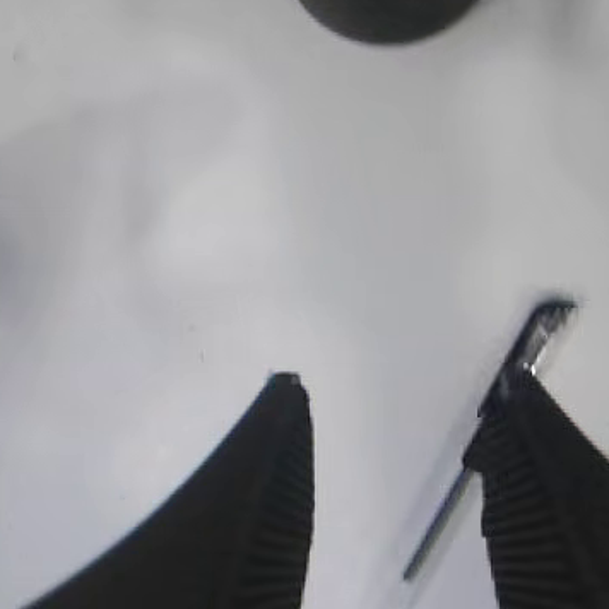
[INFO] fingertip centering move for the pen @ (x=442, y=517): right: 1.9 cm and down: 14.4 cm
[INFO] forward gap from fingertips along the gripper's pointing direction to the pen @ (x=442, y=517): 12.5 cm
